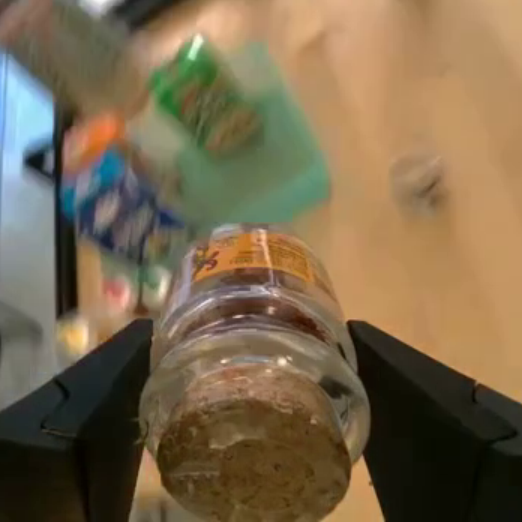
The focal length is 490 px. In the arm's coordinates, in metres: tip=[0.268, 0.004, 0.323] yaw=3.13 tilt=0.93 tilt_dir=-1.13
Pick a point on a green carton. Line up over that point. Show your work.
Green carton: at (204, 110)
Spot straight below the gripper: (246, 341)
Gap right in the picture ≈ -0.148 m
Gap up in the picture ≈ 0.325 m
Picture right, in the arm's axes = (cos(yaw), sin(yaw)) = (cos(3.13), sin(3.13)) = (-1.000, 0.012)
Picture up, in the arm's axes = (-sin(yaw), cos(yaw)) = (-0.012, -1.000)
Move = gap right × picture right + gap up × picture up = -0.148 × (-1.000, 0.012) + 0.325 × (-0.012, -1.000) = (0.144, -0.327) m
New position = tip + move = (0.268, 0.004) + (0.144, -0.327) = (0.412, -0.323) m
Distance to move = √(0.144² + (-0.327)²) = 0.357 m
Already lined up (within 0.02 m)? 0.357 ≥ 0.02, so no
